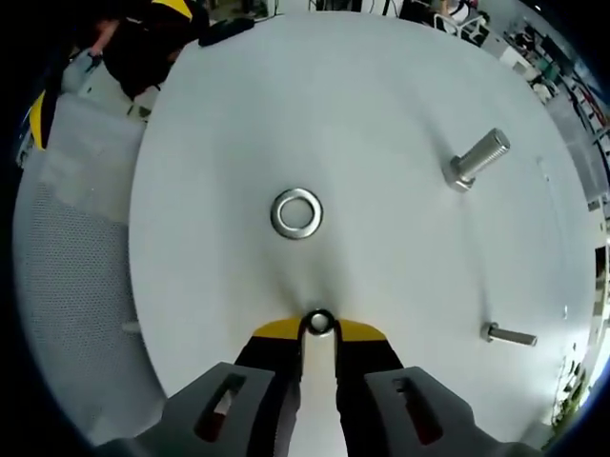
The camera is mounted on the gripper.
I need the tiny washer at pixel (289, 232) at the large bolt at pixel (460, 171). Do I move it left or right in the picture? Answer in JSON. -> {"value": "right"}
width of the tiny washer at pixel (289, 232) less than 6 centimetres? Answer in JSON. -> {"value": true}
